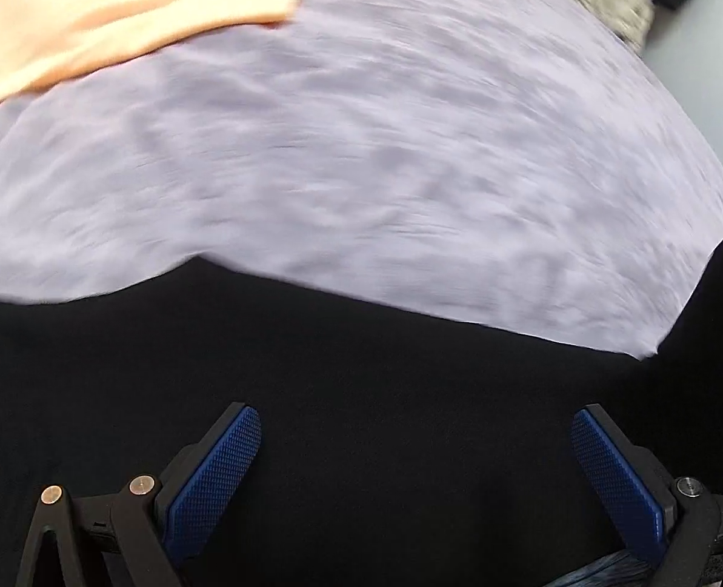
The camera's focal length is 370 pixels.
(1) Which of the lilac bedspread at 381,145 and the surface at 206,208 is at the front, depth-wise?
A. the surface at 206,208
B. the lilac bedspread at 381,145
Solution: A. the surface at 206,208
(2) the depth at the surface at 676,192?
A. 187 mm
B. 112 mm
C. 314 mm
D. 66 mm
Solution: C. 314 mm
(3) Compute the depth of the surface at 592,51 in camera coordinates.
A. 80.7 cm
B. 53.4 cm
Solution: B. 53.4 cm
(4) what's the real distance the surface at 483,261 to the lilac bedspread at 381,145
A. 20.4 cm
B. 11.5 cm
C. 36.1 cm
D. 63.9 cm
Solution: B. 11.5 cm
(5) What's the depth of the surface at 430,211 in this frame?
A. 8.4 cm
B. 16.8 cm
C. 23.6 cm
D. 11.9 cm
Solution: C. 23.6 cm
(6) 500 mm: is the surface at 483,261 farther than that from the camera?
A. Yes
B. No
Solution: B. No
